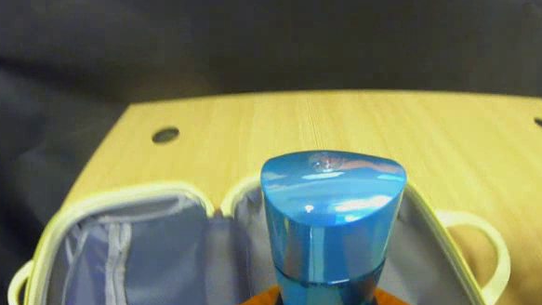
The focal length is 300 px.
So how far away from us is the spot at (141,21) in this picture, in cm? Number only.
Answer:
50.2
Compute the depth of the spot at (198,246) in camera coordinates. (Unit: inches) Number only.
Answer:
10.7
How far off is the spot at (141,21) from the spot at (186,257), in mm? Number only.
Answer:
501
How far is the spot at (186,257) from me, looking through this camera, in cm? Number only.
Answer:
26.7
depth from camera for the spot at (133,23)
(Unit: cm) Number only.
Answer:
50.4
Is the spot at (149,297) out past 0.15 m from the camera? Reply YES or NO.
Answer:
YES
